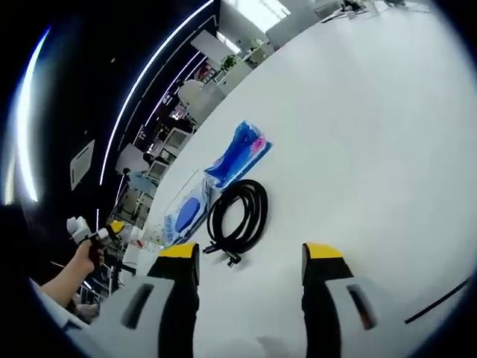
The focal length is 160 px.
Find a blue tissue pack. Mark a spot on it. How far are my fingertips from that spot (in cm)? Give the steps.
Where the fingertips would meet: pixel (260, 238), depth ~ 12.8 cm
Blue tissue pack: pixel (249, 145), depth ~ 29.0 cm
Forward = object depth - fingertip depth = 29.0 - 12.8 = 16.2 cm
Right of the fingertips ~ -0.8 cm
Down from the fingertips ~ -10.9 cm
Straight-line distance = sqrt(forward**2 + right**2 + down**2) = sqrt(16.2**2 + (-0.8)**2 + (-10.9)**2) = 19.5 cm
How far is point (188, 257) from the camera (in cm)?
8.2
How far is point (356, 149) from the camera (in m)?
0.13
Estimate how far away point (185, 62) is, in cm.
431.2
